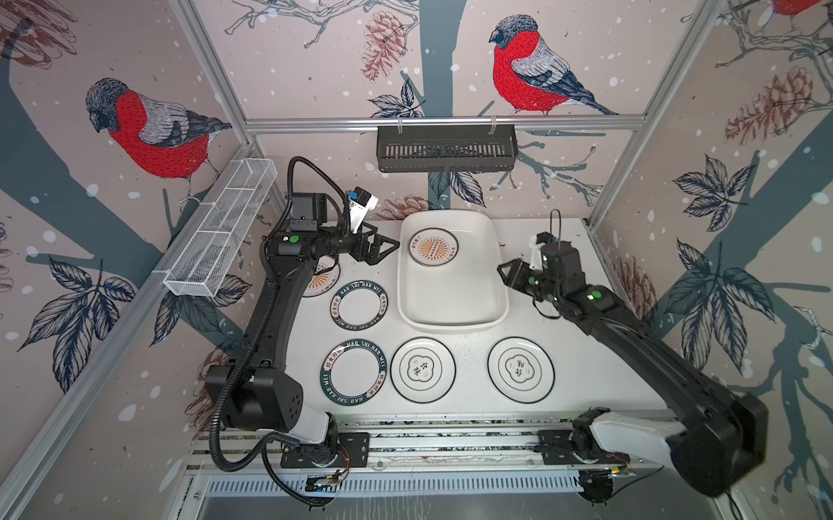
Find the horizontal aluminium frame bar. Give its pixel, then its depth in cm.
(256, 125), 93.5 cm
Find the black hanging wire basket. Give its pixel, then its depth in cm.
(401, 149), 95.6 cm
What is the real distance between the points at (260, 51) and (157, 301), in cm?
65.5
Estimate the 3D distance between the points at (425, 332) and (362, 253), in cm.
38.0
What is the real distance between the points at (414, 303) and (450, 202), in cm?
43.1
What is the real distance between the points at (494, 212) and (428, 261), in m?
0.35
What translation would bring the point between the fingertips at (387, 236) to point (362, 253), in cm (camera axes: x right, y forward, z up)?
-4.1, -8.9, -4.0
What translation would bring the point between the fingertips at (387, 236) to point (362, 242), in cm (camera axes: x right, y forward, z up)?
-3.9, -10.2, -1.5
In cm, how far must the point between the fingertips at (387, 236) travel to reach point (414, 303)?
32.1
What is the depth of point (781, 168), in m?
0.58
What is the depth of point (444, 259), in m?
1.10
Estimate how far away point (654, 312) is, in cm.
93.8
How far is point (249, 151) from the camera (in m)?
0.96
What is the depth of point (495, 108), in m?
0.94
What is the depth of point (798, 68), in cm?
54.8
